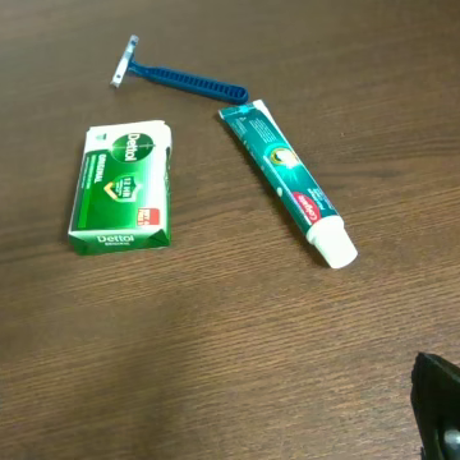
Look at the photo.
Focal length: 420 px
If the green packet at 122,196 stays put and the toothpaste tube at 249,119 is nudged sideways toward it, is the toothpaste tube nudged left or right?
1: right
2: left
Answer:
2
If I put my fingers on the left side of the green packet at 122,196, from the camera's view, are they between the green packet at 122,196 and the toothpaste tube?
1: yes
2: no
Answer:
2
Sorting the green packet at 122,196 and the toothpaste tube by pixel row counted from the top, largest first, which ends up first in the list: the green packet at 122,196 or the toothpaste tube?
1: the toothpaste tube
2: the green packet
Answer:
2
